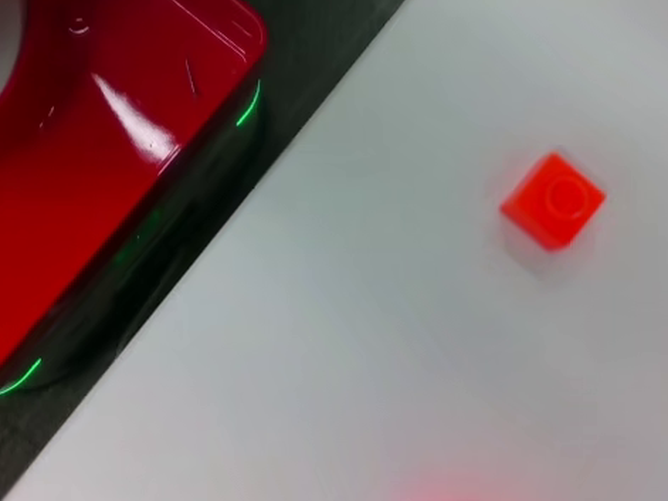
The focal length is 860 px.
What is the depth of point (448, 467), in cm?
18.3
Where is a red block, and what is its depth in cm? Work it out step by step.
Position in the image: (552, 200)
Endpoints: (527, 234), (579, 172)
Size in the image = √((579 − 527)² + (234 − 172)²) = 81 px
Physical size ≈ 1.8 cm
Distance from the camera = focal length × physical size / size in the image = 860 × 1.8 / 81 = 19.1 cm
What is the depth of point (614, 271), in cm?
19.2
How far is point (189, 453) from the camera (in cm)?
18.0
